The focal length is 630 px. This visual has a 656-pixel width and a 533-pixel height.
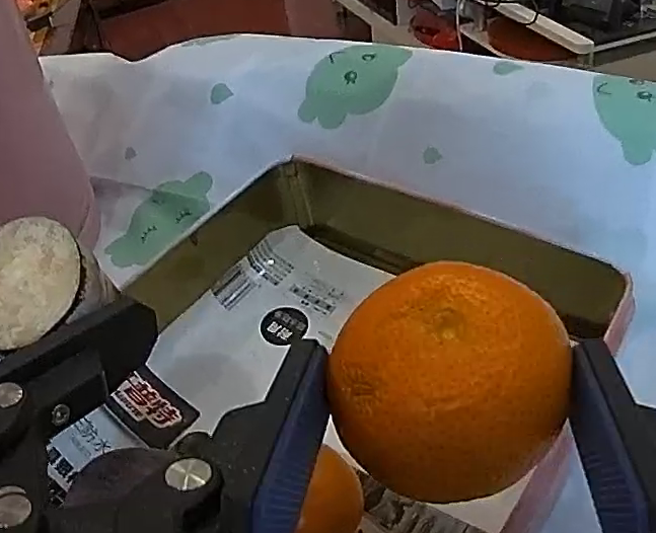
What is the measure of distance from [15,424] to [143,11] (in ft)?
11.025

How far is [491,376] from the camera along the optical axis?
10.0 centimetres

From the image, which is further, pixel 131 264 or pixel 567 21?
pixel 567 21

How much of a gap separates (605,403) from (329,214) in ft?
0.593

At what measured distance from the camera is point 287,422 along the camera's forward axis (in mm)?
99

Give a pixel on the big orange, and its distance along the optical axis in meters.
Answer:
[450, 394], 0.100 meters

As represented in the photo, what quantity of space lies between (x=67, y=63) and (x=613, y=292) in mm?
380

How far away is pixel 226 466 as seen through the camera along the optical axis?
8.7 cm

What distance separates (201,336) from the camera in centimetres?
24.3

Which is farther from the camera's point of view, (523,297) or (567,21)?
(567,21)

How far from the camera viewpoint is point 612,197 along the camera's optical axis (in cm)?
22.6

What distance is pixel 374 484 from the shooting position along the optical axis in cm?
19.3

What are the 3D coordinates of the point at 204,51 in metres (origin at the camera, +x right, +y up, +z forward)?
(-0.073, 0.119, 0.334)

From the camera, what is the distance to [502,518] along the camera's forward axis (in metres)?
0.177

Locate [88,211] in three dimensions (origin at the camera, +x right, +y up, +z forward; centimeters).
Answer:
(-12.8, 2.6, 31.2)

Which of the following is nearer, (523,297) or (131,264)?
(523,297)

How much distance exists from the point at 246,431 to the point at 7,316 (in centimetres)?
7.6

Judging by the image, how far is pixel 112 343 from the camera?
0.139 metres
